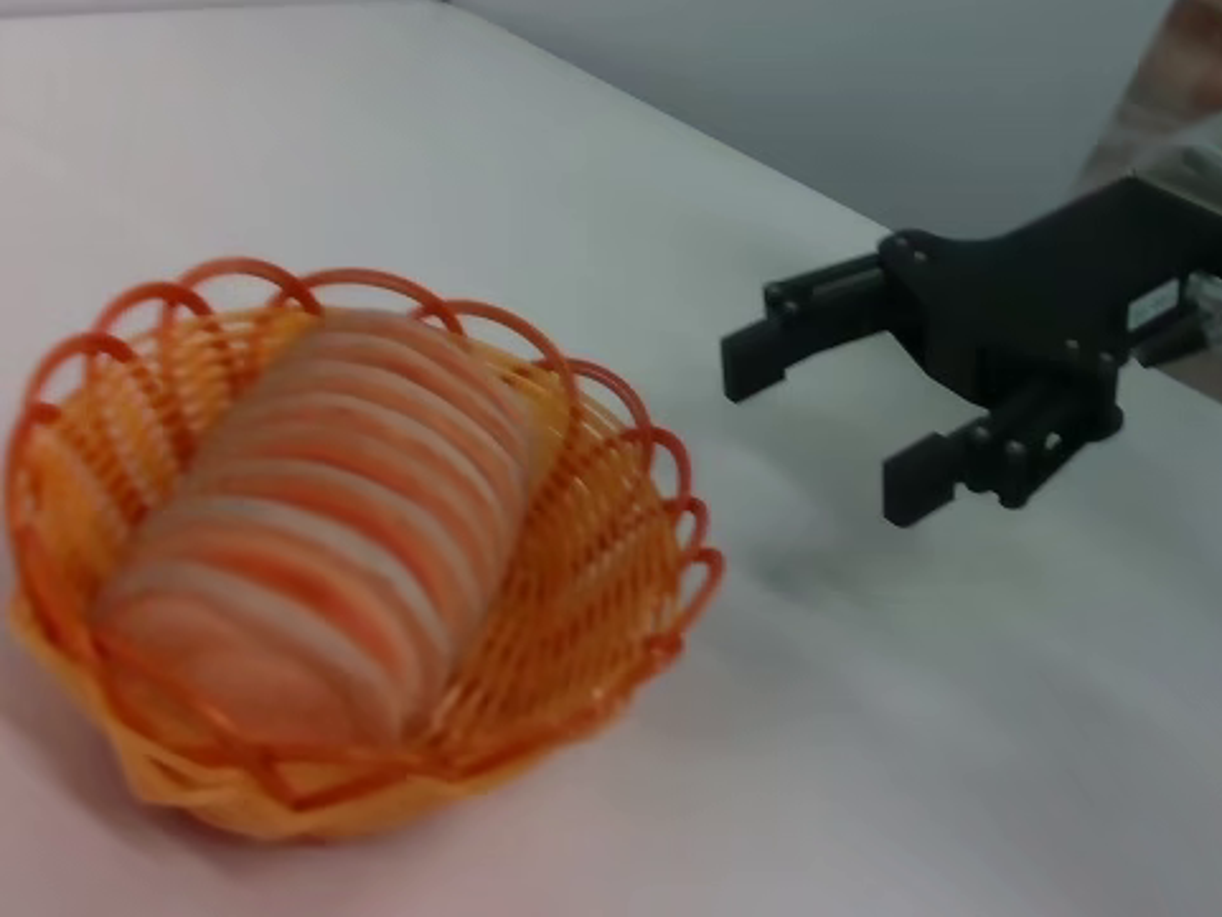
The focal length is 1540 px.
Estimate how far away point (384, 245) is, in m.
0.530
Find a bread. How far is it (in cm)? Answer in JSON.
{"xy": [313, 580], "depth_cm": 26.2}
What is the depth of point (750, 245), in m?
0.698
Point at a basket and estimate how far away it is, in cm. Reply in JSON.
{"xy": [613, 572], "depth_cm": 35.2}
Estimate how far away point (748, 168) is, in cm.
81.7
